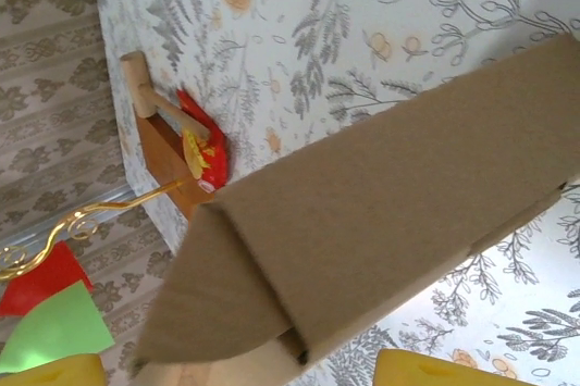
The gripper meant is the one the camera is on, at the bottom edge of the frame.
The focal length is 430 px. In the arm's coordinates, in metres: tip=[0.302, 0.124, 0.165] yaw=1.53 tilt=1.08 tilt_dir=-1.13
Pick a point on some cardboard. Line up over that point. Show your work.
Cardboard: pixel (308, 249)
Spot straight below the gripper: (276, 350)
Offset right in the picture ≈ -0.008 m (as if seen from straight overhead; perspective puts the point's pixel right of the landing spot)
Offset up in the picture ≈ 0.019 m
Picture right, in the arm's axes = (cos(yaw), sin(yaw)) = (cos(1.53), sin(1.53)) = (0.041, 0.999)
Picture up, in the arm's axes = (-sin(yaw), cos(yaw)) = (-0.999, 0.041)
Move = offset right × picture right + offset up × picture up = -0.008 × (0.041, 0.999) + 0.019 × (-0.999, 0.041) = (-0.019, -0.007) m
Goal = tip + move = (0.302, 0.124) + (-0.019, -0.007) = (0.283, 0.117) m
Distance to move = √((-0.019)² + (-0.007)²) = 0.02025 m
Lined up already (within 0.02 m)? 0.02025 ≥ 0.02, so no
